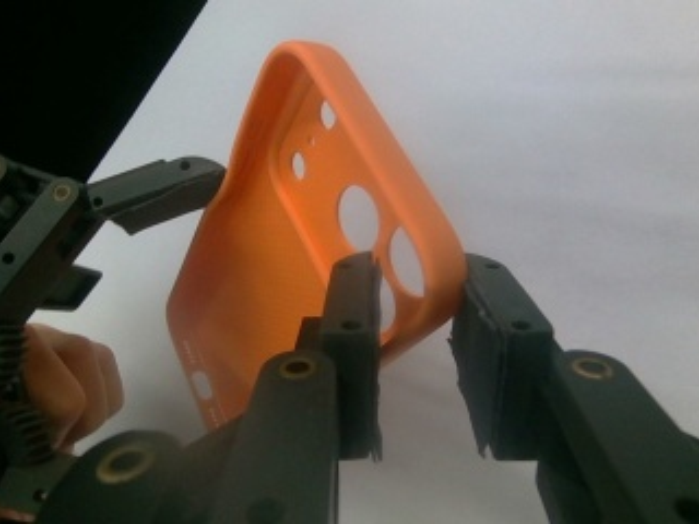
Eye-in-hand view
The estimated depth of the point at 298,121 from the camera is 4.4 inches.
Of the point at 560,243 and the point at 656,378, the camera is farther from the point at 560,243.
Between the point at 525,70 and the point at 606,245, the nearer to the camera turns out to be the point at 606,245.
